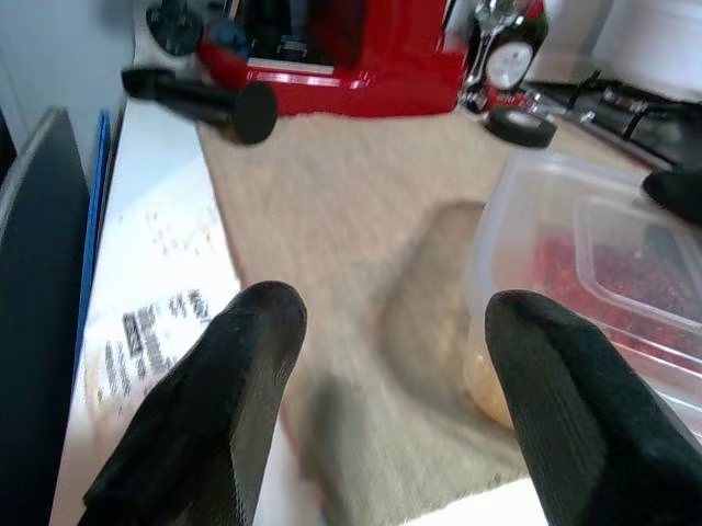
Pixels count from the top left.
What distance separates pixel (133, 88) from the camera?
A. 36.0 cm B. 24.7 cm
A
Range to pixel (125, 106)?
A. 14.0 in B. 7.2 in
A
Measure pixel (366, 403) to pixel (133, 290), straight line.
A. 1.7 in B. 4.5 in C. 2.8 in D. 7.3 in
B
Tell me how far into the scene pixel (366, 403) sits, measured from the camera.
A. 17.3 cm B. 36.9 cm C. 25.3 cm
A
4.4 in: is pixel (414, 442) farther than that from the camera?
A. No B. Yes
B
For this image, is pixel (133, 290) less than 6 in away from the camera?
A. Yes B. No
B
